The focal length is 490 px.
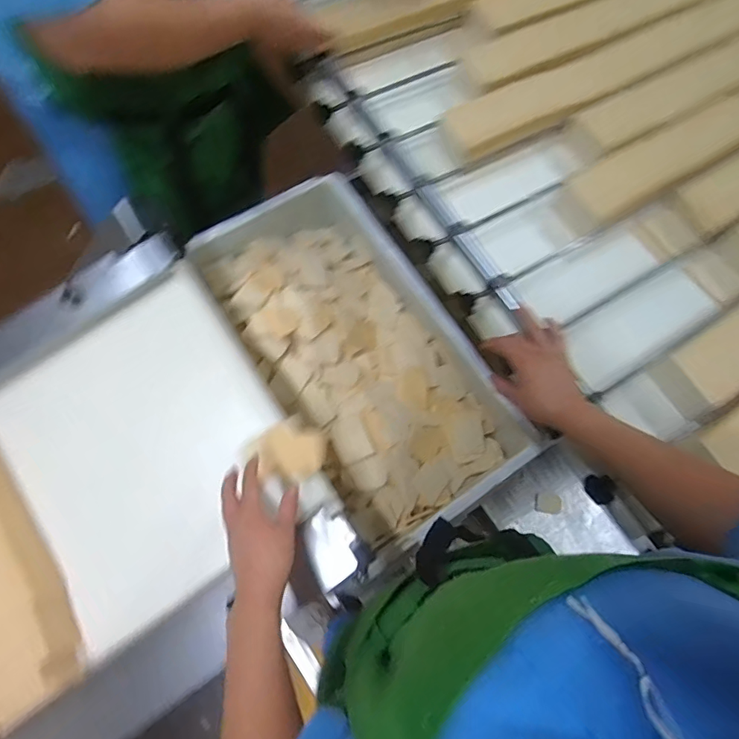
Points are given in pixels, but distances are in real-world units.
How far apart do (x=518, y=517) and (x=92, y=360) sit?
126.2 cm

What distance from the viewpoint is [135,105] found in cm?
76.7

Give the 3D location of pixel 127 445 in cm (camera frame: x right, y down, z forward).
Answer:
(-32.9, 10.4, 67.2)

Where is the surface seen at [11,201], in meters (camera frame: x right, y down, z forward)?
(-1.507, -0.707, 2.082)

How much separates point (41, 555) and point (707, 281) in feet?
3.149

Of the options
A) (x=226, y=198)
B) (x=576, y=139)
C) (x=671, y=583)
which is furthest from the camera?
(x=226, y=198)

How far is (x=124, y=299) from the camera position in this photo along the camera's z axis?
2.331 feet

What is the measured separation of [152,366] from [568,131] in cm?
72.7

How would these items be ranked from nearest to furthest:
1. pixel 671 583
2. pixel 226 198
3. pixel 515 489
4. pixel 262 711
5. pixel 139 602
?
pixel 671 583, pixel 262 711, pixel 139 602, pixel 226 198, pixel 515 489

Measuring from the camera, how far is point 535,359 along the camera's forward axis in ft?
1.874

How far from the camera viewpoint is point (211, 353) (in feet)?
2.315

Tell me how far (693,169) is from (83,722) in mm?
1203

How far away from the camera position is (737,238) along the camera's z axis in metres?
0.679

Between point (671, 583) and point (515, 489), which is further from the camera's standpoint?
point (515, 489)

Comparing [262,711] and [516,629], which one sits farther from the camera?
[262,711]

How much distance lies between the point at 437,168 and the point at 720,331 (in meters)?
0.496

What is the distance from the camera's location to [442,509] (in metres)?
0.810

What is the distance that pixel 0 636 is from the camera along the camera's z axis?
1.810 ft

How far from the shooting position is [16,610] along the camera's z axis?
21.85 inches

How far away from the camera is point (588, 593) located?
0.263 metres

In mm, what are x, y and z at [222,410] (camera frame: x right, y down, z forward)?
(-207, 57, 696)

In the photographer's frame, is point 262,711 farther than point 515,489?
No

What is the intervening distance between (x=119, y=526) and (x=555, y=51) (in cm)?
114.2
